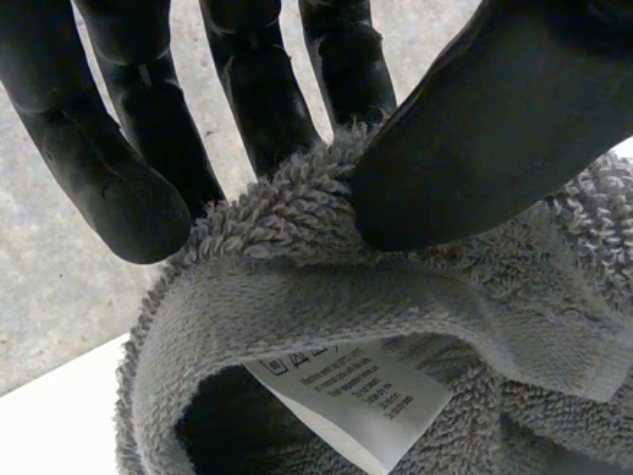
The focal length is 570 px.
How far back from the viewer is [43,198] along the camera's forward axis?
1.903 ft

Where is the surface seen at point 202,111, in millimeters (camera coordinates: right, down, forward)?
(-132, -144, 663)

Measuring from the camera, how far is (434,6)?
0.83 metres

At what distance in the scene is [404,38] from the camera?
2.631ft

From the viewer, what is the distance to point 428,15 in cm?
82.1

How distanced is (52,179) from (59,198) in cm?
2.0

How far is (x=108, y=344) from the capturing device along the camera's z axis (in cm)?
60.0

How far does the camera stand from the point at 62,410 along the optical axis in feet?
1.50

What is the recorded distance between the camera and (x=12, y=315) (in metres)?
0.57

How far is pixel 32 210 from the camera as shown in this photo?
0.57m

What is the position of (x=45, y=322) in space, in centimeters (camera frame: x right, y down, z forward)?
(-28.3, 8.9, 58.1)

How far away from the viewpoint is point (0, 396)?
55.8 centimetres

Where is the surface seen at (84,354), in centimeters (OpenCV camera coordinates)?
(-24.9, 12.6, 59.7)
